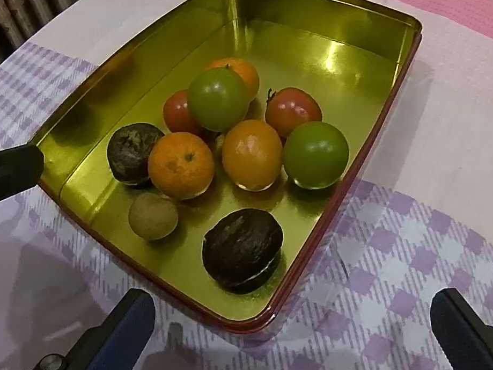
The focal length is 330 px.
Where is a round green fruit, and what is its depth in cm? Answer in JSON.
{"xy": [317, 149], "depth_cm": 16.5}
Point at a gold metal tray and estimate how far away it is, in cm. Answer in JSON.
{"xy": [347, 49], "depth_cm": 25.3}
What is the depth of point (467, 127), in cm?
21.5
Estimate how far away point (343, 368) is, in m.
0.14
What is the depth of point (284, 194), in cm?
18.6
